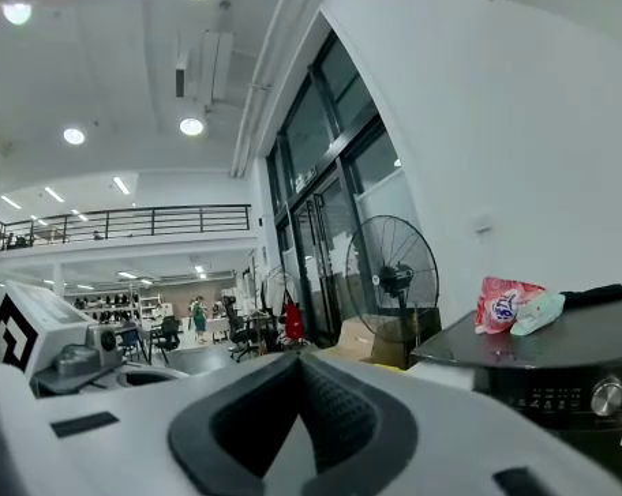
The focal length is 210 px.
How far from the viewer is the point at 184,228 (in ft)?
15.080

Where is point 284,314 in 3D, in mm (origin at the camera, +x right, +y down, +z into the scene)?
(-451, 1140, 3418)

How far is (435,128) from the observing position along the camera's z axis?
1.111 meters

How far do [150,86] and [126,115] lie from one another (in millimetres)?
999

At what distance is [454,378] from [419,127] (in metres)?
1.449

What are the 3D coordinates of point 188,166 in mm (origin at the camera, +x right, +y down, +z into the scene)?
(-3462, -2355, 5117)

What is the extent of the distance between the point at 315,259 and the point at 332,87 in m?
2.722

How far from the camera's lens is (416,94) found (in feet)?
3.825

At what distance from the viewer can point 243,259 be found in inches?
208.51

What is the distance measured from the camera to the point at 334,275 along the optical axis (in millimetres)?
2926

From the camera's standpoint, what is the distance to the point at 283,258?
4.429 meters

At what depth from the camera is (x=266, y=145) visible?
15.160 ft

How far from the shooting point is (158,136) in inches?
156.31

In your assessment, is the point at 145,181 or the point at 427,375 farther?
the point at 145,181

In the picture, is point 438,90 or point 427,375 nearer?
point 427,375

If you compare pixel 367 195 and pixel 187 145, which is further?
pixel 187 145

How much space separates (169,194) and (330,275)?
4687 millimetres
